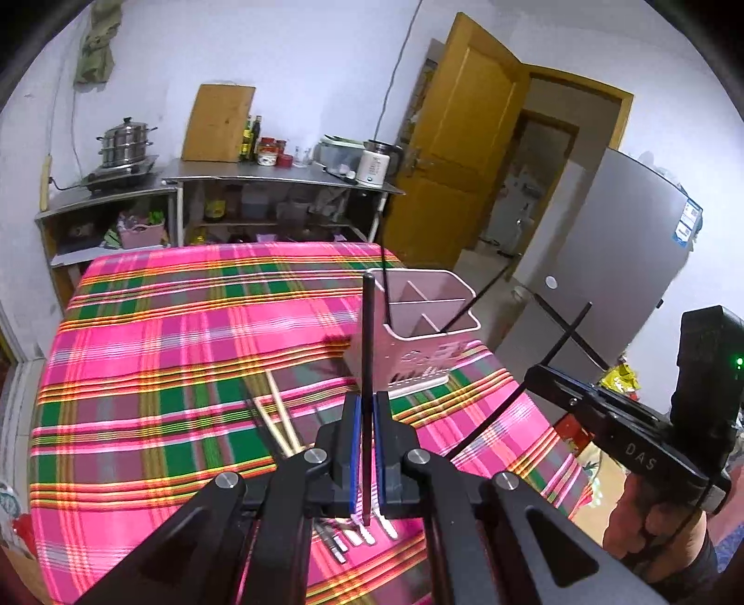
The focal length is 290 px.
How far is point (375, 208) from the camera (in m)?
1.526
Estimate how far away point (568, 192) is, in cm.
213.2
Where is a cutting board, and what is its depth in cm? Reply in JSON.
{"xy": [221, 110], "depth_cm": 99.9}
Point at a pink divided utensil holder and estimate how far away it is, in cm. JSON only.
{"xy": [414, 358], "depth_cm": 34.2}
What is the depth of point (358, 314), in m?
0.496
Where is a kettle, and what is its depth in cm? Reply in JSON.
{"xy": [375, 166], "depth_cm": 124.9}
